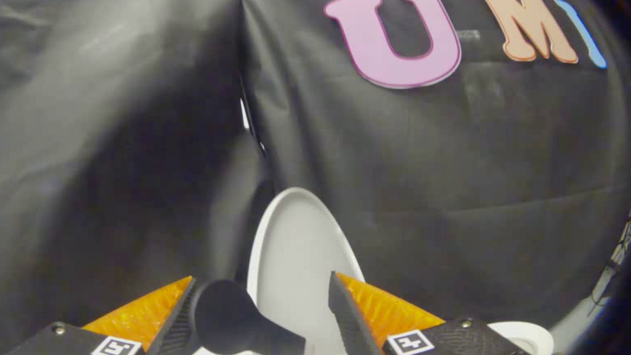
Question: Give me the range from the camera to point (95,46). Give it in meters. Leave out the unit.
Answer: 0.239

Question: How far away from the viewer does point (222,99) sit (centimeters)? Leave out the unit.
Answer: 50.2

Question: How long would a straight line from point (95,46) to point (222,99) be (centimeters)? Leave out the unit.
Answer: 28.9

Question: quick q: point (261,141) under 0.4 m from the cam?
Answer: No

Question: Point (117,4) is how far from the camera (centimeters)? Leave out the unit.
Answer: 26.9

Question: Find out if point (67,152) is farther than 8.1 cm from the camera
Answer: Yes

